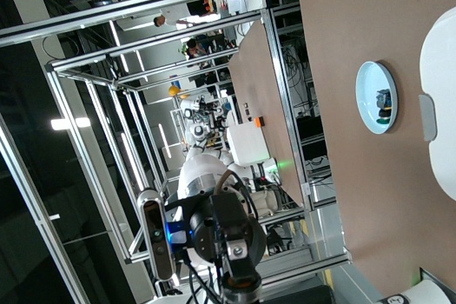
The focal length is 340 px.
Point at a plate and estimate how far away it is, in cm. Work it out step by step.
Position in the image: (376, 89)
Edges: (376, 62), (376, 134)
Apparent span = 134 - 62 = 72 px
Actual span ≈ 18.0 cm
Depth = focal length * actual span / apparent span = 340 * 18.0 / 72 = 85.0 cm
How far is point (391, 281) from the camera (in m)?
1.121
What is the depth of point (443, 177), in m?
0.462
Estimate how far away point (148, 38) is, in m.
1.812
